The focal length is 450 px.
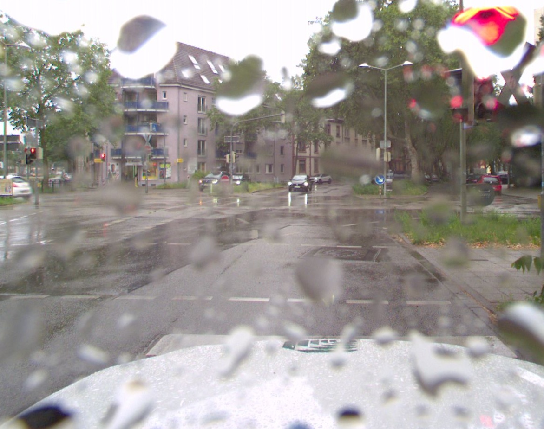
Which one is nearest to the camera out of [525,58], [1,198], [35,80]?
[525,58]

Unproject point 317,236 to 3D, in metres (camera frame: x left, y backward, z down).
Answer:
(-1.04, -10.19, 0.47)

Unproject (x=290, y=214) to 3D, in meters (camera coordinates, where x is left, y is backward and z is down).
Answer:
(-0.67, -15.20, -0.03)

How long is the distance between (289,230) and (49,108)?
132 ft

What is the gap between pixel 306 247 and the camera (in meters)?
8.81

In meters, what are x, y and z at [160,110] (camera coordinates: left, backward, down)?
(12.96, -53.59, -12.25)

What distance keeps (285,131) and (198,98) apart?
14186 millimetres

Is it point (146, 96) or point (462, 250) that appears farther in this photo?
point (146, 96)

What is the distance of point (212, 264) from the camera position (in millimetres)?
7531

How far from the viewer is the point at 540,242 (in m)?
8.68

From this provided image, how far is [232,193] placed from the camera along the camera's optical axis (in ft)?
109

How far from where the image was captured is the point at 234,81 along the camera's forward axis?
55931 millimetres

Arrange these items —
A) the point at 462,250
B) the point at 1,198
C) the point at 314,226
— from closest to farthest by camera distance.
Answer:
the point at 462,250
the point at 314,226
the point at 1,198

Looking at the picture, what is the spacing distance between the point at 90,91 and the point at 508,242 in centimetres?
3575

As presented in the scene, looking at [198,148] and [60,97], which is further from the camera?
[198,148]

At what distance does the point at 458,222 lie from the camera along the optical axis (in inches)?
438

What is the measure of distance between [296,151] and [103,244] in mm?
64907

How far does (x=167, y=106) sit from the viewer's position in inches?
2120

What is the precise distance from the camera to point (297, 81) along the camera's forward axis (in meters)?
63.5

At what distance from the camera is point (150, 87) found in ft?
175

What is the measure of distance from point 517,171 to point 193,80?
3880cm

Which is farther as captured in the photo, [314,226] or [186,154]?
[186,154]

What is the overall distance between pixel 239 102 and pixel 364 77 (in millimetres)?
23617
